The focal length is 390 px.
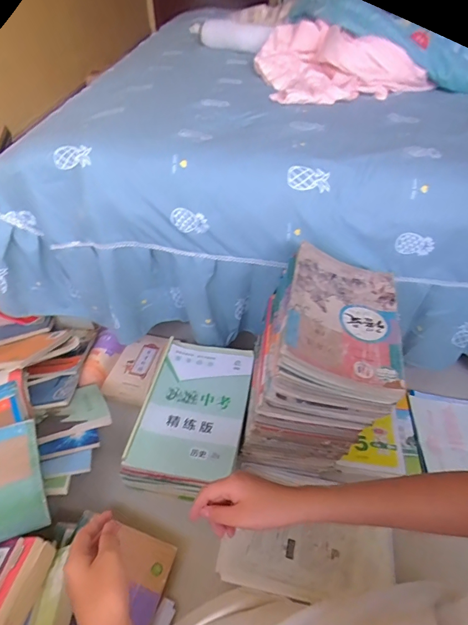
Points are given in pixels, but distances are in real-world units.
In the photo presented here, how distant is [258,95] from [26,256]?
0.71 metres

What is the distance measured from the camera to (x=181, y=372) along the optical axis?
849mm

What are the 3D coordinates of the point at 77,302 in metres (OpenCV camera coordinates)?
(-0.412, -0.026, 1.018)

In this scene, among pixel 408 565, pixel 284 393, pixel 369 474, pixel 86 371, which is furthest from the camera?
pixel 86 371

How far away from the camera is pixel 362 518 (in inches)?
16.47

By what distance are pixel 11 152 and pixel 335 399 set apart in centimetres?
76.9

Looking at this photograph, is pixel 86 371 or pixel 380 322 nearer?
pixel 380 322

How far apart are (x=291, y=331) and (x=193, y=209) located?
321 mm

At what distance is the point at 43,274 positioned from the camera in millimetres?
943

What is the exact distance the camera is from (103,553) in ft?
1.16

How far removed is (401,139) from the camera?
768 millimetres

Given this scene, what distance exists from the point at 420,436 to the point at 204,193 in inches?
27.89

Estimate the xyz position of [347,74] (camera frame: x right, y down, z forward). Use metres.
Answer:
(0.306, -0.642, 1.042)

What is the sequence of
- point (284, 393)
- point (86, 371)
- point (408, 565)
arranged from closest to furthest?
point (284, 393) → point (408, 565) → point (86, 371)

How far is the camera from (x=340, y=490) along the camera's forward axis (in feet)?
1.42

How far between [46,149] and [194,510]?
2.256ft

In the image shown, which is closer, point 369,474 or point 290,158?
point 290,158

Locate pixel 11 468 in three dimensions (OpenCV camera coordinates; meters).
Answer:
(-0.371, 0.259, 0.643)

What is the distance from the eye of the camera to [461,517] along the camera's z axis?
38.5 cm

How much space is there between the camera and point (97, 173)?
28.22 inches

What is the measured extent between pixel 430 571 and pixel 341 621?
1.370 ft

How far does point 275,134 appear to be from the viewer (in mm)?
787

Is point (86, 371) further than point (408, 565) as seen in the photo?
Yes
